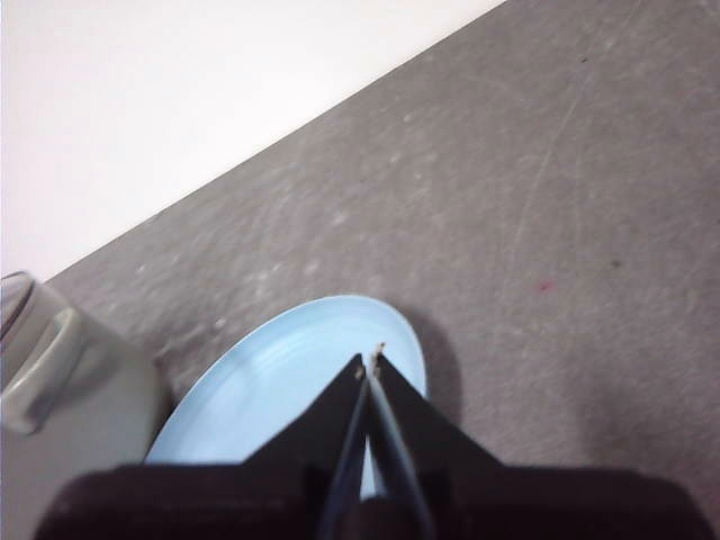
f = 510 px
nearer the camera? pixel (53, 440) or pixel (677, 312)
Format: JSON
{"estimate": "pixel (677, 312)"}
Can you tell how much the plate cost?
No, I can't tell the plate's price from this photo.
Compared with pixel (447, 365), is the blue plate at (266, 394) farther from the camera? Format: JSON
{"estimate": true}
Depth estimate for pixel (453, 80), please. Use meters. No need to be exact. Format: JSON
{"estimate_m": 0.56}
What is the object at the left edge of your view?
A greyish container with a handle
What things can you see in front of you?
I can see a light blue plate and a greyish container with a handle on a grey-brown surface, with my dark gripper at the bottom.
